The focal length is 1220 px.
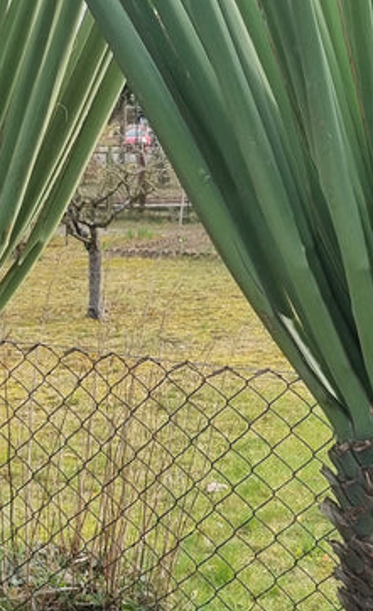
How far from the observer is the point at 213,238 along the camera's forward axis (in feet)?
5.59

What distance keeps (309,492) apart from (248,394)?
201 cm

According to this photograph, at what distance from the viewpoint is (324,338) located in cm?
163

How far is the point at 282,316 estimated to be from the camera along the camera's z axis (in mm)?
1717

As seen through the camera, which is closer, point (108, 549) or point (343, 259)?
point (343, 259)

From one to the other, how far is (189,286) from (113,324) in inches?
77.8

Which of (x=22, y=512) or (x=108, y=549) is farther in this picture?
(x=22, y=512)

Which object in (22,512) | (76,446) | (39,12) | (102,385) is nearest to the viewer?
(39,12)

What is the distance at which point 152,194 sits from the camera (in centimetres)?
1228

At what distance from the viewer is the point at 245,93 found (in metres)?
1.56

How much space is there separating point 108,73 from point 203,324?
7.04 meters

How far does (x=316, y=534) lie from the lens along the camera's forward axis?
5095mm

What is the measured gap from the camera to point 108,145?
10.1 m

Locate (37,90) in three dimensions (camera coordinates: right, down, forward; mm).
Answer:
(-262, -379, 2155)

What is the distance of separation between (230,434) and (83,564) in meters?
2.06

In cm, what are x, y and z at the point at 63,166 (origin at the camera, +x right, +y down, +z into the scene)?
(-25, -28, 245)

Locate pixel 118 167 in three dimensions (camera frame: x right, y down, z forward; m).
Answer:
(-0.57, -1.15, 10.24)

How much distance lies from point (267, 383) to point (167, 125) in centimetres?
588

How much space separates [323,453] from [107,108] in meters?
3.73

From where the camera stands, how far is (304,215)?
1649 mm

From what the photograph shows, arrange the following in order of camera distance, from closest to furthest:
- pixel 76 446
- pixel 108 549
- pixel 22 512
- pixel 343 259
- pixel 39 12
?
pixel 343 259 < pixel 39 12 < pixel 108 549 < pixel 22 512 < pixel 76 446

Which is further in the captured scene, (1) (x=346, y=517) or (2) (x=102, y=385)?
(2) (x=102, y=385)

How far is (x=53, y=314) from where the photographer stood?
1049cm
